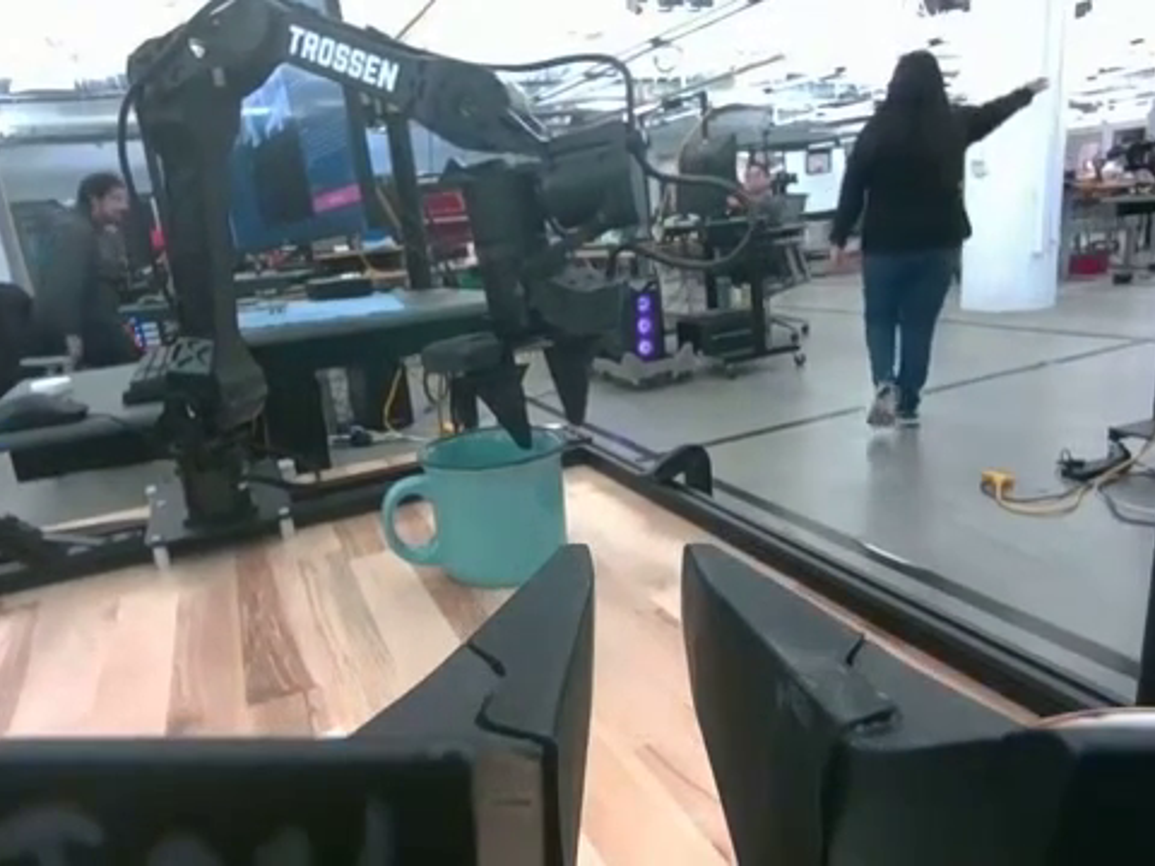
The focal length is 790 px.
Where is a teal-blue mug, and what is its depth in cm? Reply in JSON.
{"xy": [492, 482], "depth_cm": 54.9}
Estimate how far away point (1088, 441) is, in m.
3.280
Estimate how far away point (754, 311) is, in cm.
495.2
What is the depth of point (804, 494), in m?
3.042
